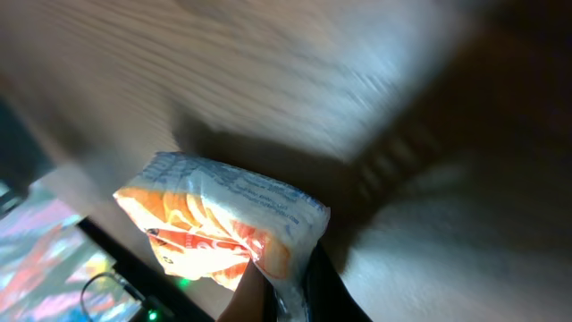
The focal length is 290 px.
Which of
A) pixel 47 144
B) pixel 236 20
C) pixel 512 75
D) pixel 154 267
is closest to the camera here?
pixel 512 75

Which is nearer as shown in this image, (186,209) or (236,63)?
(236,63)

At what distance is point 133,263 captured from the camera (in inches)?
16.27

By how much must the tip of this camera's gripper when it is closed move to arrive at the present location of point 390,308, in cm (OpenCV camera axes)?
(3.6, 1.5, 0.1)

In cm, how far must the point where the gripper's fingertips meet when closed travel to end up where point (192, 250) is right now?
3.3

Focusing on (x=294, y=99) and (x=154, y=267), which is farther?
(x=154, y=267)

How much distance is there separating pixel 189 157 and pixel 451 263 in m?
0.085

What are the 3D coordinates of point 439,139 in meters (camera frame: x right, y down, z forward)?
(0.028, -0.004, 0.051)

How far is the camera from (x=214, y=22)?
6.5 cm

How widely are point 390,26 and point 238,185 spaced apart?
0.059m

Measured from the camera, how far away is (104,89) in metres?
0.119

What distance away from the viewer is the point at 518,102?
0.136 ft

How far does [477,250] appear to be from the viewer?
60mm

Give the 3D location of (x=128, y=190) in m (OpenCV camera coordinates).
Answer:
(-0.053, 0.011, 0.099)

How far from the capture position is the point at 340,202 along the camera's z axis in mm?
78

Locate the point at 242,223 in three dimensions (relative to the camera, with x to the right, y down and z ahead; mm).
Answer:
(-11, 17, 77)

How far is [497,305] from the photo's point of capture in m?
0.066

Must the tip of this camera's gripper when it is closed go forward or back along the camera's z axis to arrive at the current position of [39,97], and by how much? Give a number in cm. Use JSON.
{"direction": "forward", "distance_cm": 9.1}

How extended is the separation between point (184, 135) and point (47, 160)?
30.9 centimetres

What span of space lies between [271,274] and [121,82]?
3.44 inches

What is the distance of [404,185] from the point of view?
0.062m

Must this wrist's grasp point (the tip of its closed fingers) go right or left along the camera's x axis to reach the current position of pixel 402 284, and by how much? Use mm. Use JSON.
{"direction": "right", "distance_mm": 35}

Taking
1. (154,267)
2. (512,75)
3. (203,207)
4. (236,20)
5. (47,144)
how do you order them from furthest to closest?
(154,267)
(47,144)
(203,207)
(236,20)
(512,75)

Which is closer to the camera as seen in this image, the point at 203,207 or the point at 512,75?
the point at 512,75

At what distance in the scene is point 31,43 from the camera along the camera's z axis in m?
0.133

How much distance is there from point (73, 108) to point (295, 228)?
15.2 centimetres

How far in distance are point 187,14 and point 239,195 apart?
0.048m
